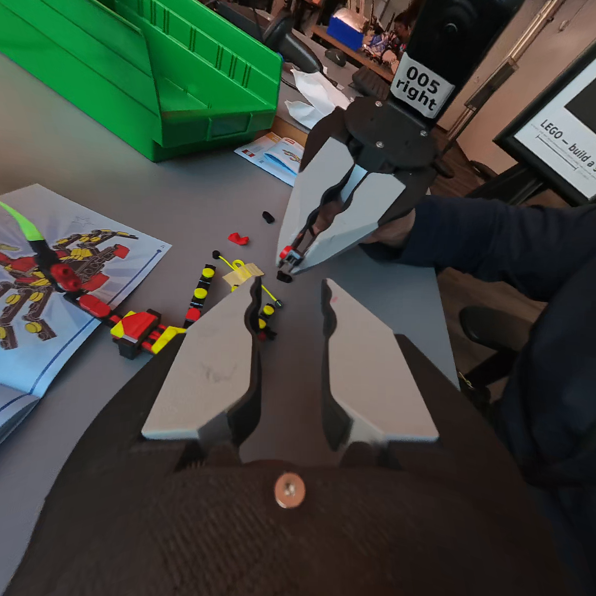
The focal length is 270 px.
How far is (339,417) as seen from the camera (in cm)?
6.9

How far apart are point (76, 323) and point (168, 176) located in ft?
0.62

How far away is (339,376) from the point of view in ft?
0.25

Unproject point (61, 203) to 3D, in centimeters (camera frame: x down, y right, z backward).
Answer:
(-7.1, -17.8, -19.8)

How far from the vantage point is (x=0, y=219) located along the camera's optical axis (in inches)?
6.50

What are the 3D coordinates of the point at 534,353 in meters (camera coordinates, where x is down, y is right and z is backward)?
(0.064, 0.273, -0.313)

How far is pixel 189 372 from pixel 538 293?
0.45 meters

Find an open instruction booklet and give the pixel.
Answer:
(43, 282)

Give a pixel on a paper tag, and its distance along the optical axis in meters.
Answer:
[242,271], 0.227 meters

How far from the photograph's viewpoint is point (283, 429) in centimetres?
16.4

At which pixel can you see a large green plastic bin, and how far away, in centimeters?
(147, 62), 20.8 centimeters

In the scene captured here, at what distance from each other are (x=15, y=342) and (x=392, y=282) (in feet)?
1.05

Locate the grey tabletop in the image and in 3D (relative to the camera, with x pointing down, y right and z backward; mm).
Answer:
(120, 179), at (-108, -163, -242)

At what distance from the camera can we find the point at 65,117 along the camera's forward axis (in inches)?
10.42

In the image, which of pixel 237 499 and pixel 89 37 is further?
pixel 89 37

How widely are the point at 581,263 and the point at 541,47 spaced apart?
255.23 inches

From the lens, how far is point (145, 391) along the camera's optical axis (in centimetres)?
7.1

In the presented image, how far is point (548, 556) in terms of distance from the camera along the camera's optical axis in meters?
0.04

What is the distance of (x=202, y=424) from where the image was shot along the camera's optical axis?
6.4 cm

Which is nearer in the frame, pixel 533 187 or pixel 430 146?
pixel 430 146

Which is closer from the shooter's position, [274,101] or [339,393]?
[339,393]
